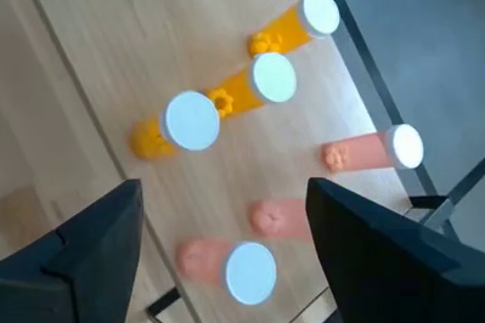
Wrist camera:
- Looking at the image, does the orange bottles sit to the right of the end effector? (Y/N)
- N
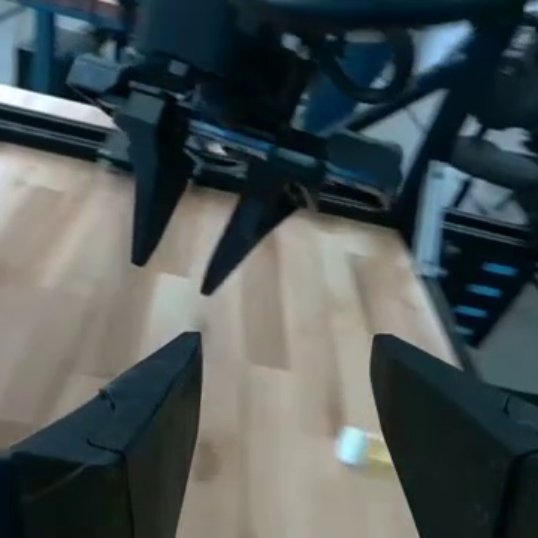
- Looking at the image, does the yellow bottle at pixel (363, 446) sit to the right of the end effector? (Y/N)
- Y
